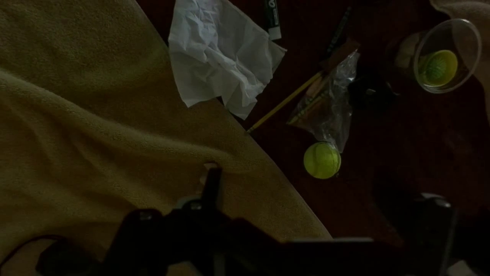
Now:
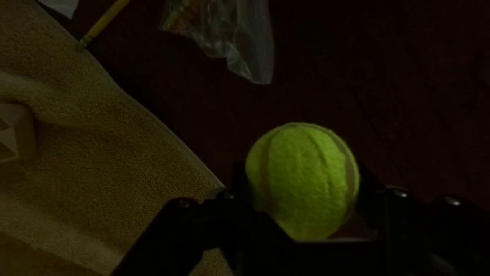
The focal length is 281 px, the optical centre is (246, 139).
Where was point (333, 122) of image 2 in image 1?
[368, 166]
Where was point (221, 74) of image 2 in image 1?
[313, 144]
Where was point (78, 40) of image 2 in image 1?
[246, 130]
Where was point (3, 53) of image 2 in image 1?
[209, 138]
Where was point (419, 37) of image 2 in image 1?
[412, 124]
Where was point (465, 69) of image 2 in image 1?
[435, 138]
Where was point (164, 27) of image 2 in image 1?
[289, 123]
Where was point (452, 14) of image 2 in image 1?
[427, 113]
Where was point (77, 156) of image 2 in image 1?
[232, 189]
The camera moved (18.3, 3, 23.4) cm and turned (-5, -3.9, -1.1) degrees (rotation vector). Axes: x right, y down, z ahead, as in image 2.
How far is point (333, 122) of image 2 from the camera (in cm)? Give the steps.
In image 1: (368, 166)
Lens distortion: small
Corrected for the turn = (368, 166) rotated by (5, 3.9, 1.1) degrees = (390, 144)
Disparity in x = 390 − 333 = 57 px
Pixels from centre = 390 − 246 = 144 px
Depth = (focal length × move right − pixels from centre × move ahead) ÷ disparity = (281 × 18.3 − 144 × 23.4) ÷ 57 = (5142.3 − 3369.6) ÷ 57 = 1772.7 ÷ 57 = 31.1 cm
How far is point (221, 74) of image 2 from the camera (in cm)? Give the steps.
In image 1: (313, 144)
Lens distortion: small
Corrected for the turn = (313, 144) rotated by (5, 3.9, 1.1) degrees = (334, 121)
Disparity in x = 334 − 221 = 113 px
Pixels from centre = 334 − 246 = 88 px
Depth = (focal length × move right − pixels from centre × move ahead) ÷ disparity = (281 × 18.3 − 88 × 23.4) ÷ 113 = (5142.3 − 2059.2) ÷ 113 = 3083.1 ÷ 113 = 27.3 cm
